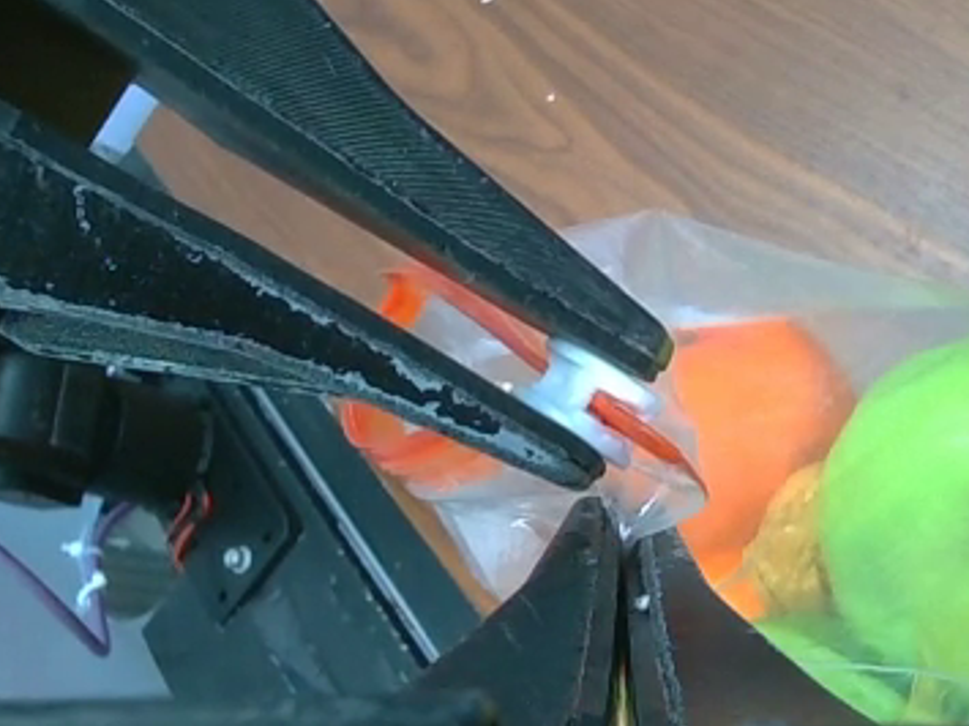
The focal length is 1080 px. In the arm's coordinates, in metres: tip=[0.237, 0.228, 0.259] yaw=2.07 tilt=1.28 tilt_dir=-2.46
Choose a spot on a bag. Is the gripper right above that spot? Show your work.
Bag: pixel (948, 506)
Going straight down, the gripper lands at: (623, 517)
Gap right in the picture ≈ 0.026 m
Gap up in the picture ≈ 0.013 m
Picture right, in the arm's axes = (cos(yaw), sin(yaw)) = (cos(2.07), sin(2.07)) = (-0.479, 0.878)
Picture up, in the arm's axes = (-sin(yaw), cos(yaw)) = (-0.878, -0.479)
Move = gap right × picture right + gap up × picture up = 0.026 × (-0.479, 0.878) + 0.013 × (-0.878, -0.479) = (-0.024, 0.017) m
Goal = tip + move = (0.237, 0.228) + (-0.024, 0.017) = (0.213, 0.245) m
Distance to move = √((-0.024)² + 0.017²) = 0.029 m
Lined up (within 0.02 m)? 0.029 ≥ 0.02, so no
